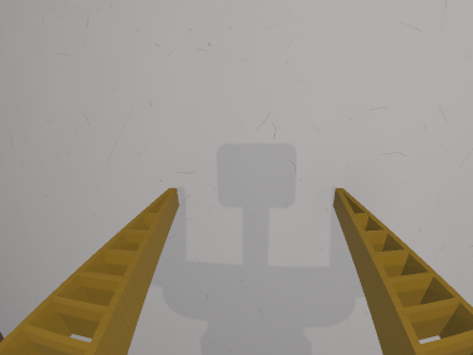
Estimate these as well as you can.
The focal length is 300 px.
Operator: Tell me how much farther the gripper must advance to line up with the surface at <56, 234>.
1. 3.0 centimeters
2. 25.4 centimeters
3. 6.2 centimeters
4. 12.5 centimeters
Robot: 1
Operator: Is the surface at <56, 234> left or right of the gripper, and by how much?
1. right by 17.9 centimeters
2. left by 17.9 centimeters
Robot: 2
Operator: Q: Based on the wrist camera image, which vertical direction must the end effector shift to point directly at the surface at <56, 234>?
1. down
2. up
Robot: 1
